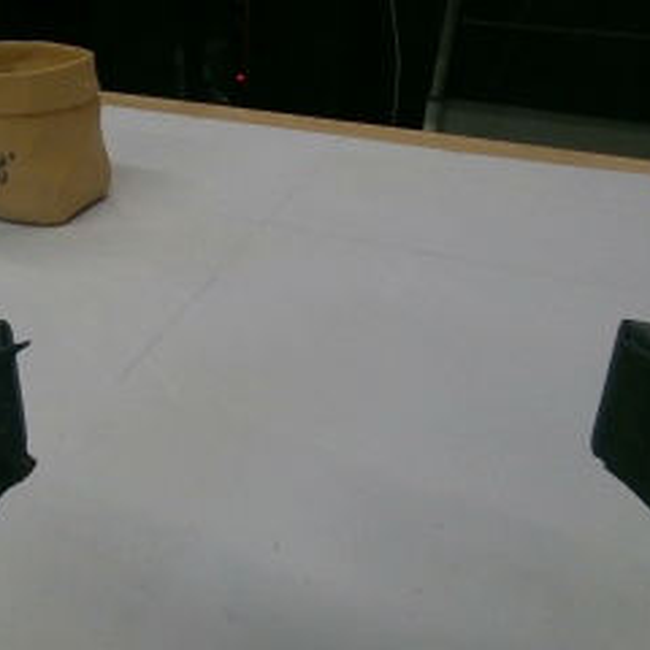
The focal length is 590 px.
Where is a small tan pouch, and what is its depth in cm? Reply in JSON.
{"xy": [23, 142], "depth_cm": 28.2}
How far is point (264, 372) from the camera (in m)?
0.214
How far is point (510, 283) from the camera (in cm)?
26.4
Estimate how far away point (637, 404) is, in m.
0.081
